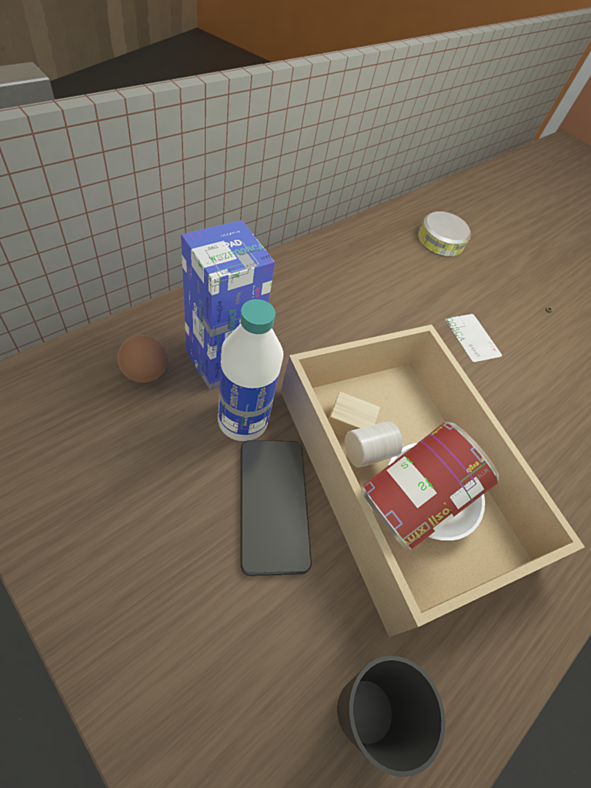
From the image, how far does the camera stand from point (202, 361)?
553mm

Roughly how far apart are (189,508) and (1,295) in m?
0.351

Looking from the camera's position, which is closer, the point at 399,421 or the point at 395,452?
the point at 395,452

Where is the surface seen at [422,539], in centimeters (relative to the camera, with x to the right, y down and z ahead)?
(11.7, 13.3, 42.5)

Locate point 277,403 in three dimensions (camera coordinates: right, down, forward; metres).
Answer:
(-0.023, 0.012, 0.582)

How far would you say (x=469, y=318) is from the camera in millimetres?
728

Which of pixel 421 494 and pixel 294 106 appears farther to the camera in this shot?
pixel 294 106

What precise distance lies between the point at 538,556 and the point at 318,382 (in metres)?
0.318

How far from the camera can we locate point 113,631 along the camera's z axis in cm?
41.8

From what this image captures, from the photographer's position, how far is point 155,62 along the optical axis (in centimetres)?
291.6

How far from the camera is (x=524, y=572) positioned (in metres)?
0.434

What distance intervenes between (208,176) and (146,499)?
43.9 cm

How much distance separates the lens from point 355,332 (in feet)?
2.206

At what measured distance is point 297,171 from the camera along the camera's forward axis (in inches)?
29.40

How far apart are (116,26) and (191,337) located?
321.4 cm

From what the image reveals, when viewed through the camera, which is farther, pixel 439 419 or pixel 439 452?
pixel 439 419

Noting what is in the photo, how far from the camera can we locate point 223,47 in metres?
3.199
